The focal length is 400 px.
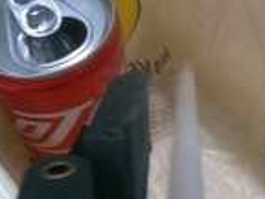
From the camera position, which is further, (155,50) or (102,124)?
(155,50)

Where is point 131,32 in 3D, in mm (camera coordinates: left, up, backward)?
(0, 45, -264)

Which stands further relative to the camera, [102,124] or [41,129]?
[41,129]

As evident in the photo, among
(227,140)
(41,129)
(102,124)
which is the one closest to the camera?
(102,124)

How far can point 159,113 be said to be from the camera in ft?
0.95

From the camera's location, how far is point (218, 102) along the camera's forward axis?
0.29 m

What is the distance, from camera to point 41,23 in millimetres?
148

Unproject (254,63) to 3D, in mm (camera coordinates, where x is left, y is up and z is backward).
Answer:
(-75, 22, -236)

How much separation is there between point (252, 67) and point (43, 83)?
0.14m

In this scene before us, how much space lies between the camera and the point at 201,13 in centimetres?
24.4

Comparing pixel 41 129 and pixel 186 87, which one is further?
pixel 186 87

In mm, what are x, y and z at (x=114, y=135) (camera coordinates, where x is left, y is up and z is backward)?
(3, -7, -76)

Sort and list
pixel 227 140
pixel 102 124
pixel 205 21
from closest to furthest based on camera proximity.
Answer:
pixel 102 124 < pixel 205 21 < pixel 227 140

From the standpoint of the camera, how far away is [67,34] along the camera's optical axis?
148mm

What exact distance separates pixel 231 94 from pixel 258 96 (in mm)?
26

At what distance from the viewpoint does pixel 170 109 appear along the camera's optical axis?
289mm

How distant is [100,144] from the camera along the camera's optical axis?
75mm

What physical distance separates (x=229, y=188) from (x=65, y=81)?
16.3cm

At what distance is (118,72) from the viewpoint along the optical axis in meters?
0.16

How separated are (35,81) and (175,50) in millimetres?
164

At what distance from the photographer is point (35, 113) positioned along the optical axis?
0.15 meters

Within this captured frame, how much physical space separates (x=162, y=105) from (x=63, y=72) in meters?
0.16

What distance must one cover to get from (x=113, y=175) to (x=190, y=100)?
0.22 metres
